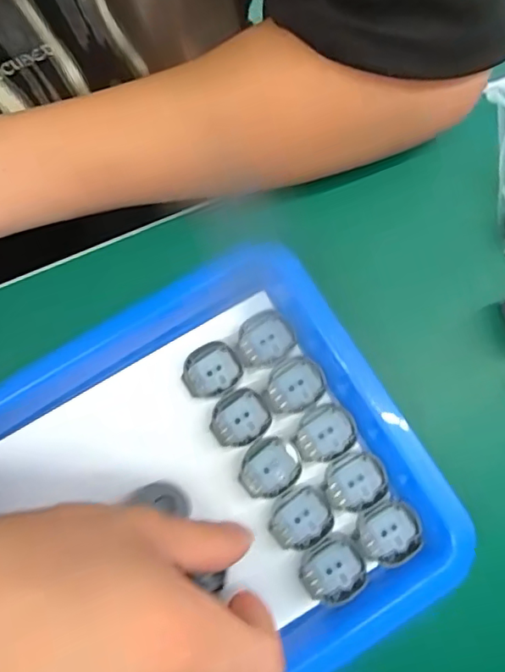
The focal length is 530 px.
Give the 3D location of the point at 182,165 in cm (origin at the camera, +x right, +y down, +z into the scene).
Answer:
(-3.3, -8.1, 24.8)

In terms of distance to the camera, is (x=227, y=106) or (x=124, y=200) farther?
(x=124, y=200)

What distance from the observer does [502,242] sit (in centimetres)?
27.2

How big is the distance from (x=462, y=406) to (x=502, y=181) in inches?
4.70

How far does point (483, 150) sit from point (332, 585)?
227mm

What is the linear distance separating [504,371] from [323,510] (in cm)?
11.7

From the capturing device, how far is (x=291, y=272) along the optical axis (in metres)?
0.246

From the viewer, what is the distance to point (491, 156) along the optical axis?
10.75 inches

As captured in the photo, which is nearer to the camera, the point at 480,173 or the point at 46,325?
the point at 480,173

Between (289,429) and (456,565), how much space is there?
0.293 feet

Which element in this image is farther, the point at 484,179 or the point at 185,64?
the point at 484,179

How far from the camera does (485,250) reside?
0.888 ft

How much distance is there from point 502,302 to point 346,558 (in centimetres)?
14.6

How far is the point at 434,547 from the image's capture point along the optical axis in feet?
0.734

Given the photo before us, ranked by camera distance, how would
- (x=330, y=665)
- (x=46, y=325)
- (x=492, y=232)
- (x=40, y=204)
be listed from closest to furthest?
(x=330, y=665), (x=40, y=204), (x=492, y=232), (x=46, y=325)

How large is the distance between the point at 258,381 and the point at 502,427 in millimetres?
125

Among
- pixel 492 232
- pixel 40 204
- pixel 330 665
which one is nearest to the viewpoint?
pixel 330 665

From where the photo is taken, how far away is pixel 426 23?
0.196 metres

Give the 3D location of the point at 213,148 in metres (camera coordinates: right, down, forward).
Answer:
(-0.018, -0.087, 0.243)

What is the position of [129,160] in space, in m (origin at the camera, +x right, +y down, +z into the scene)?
(-0.058, -0.082, 0.245)

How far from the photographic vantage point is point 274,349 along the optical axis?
25.3 cm

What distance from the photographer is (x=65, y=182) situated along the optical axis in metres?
0.245

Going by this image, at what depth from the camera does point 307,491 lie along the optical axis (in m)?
0.241
